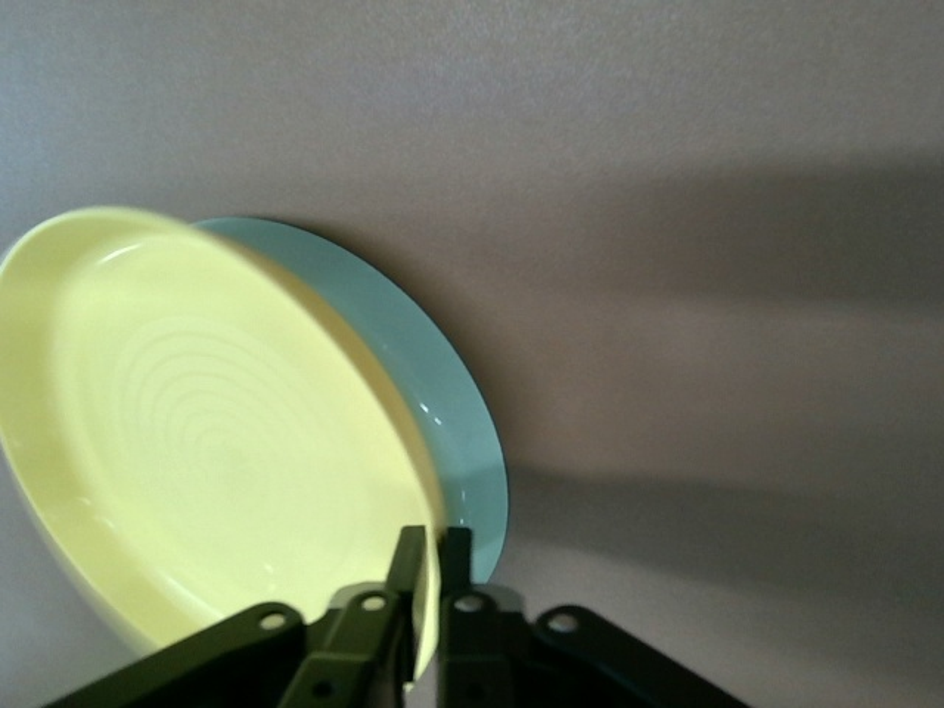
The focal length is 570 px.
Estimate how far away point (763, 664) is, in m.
0.170
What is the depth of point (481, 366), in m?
0.172
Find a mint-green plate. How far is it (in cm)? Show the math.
Position in the image: (429, 385)
Edges: (275, 221), (507, 519)
Apparent span = sqrt((507 - 275)**2 + (519 - 221)**2) = 378 px
Actual span ~ 12.0 cm
Distance = focal length * actual span / apparent span = 570 * 12.0 / 378 = 18.1 cm
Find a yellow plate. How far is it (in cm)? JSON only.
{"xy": [208, 444], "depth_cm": 20.3}
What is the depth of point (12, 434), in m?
0.211
